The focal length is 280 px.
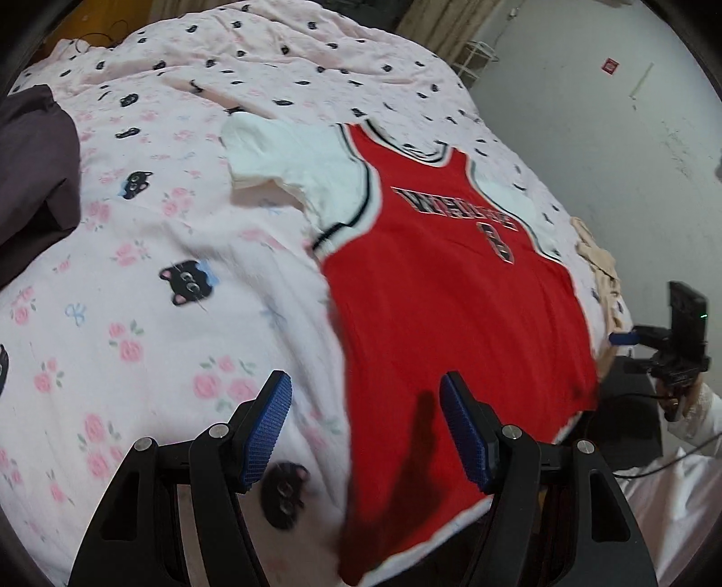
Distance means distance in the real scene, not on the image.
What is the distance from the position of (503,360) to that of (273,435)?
0.15 m

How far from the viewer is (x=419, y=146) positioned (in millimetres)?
369

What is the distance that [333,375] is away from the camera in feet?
0.42

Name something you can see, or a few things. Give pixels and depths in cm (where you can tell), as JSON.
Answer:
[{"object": "red basketball jersey", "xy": [451, 290], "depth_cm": 18.2}, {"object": "pink cat-print bedsheet", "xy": [158, 234], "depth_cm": 13.0}, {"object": "dark garment", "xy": [31, 179]}]

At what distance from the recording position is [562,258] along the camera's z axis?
375 mm

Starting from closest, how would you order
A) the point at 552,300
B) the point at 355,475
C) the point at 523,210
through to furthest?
1. the point at 355,475
2. the point at 552,300
3. the point at 523,210

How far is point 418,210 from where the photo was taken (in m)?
0.23

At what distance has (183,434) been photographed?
88 millimetres

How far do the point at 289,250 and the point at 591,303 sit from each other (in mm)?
454

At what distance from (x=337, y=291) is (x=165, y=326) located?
0.09 meters

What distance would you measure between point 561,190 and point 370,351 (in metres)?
1.71

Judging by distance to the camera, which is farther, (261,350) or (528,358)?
(528,358)

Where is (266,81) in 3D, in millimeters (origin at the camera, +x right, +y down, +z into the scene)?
(-173, -406, 360)

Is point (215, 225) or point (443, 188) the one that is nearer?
point (215, 225)

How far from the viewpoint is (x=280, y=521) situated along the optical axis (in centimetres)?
8.5

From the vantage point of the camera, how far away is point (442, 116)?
586 millimetres

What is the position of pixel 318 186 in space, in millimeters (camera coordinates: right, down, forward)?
(-34, -93, 203)

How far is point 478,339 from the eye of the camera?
169mm
